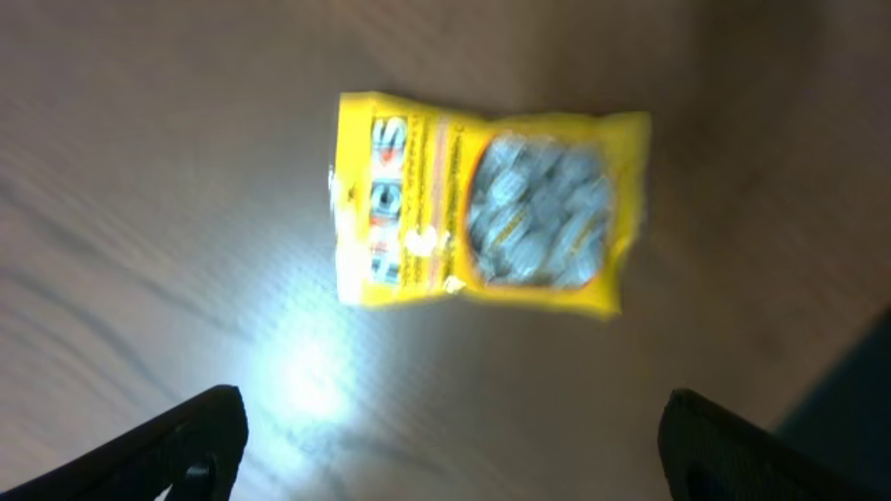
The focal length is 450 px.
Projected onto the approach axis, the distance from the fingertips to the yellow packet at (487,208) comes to 153 millimetres.
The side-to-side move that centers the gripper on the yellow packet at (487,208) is 21 millimetres to the right.
